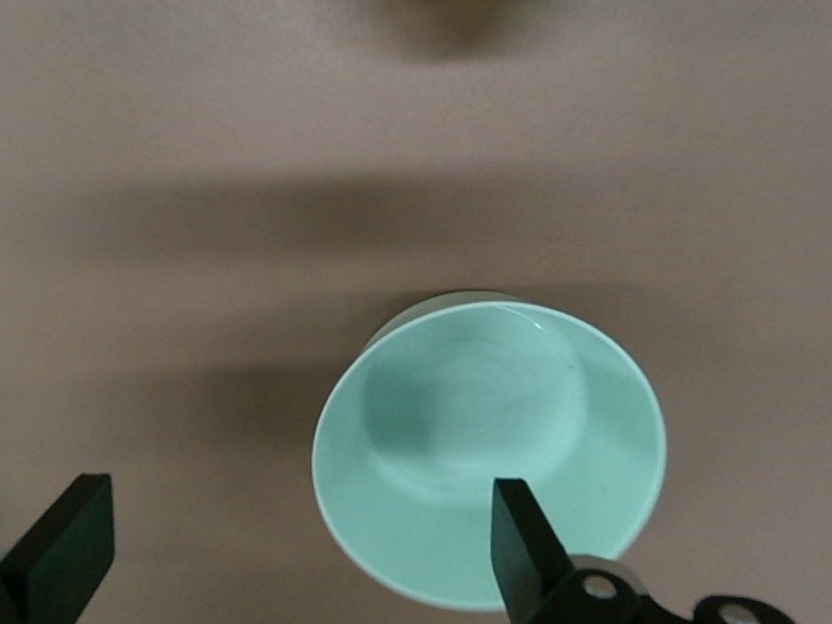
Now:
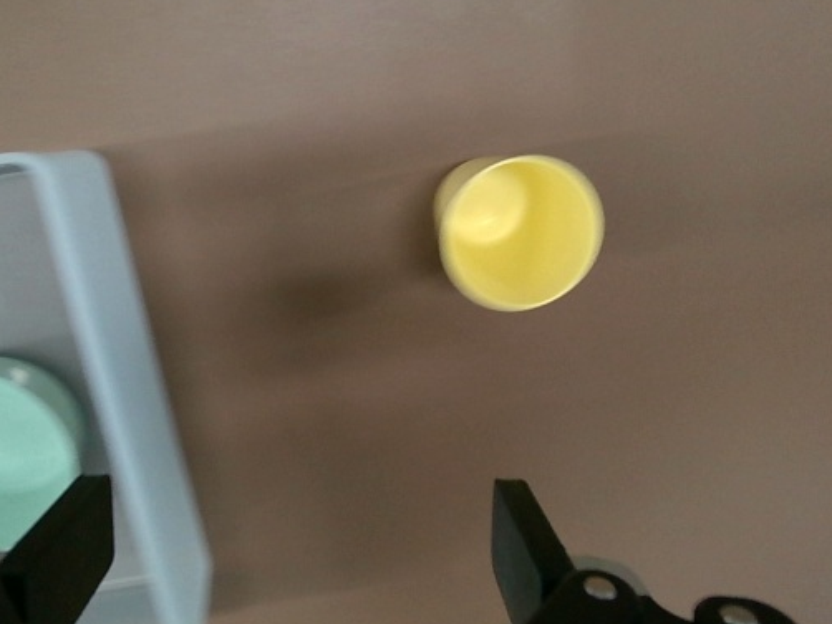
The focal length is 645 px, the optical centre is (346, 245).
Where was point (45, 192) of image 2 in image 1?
out of view
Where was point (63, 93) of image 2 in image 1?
out of view
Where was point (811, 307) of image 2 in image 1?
out of view
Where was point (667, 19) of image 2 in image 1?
out of view
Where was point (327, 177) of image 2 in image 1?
out of view
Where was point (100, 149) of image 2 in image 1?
out of view
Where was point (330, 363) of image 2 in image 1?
[157, 168]
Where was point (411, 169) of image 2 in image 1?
out of view
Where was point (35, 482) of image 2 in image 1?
out of view
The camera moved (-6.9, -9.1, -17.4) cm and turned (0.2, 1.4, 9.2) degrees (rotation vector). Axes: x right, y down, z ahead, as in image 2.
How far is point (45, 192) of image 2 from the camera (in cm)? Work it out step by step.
Match in image 1: out of view, so can't triangulate
Depth ~ 27.4 cm
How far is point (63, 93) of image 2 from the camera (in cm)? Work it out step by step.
Match in image 1: out of view, so can't triangulate
Depth ~ 35.8 cm
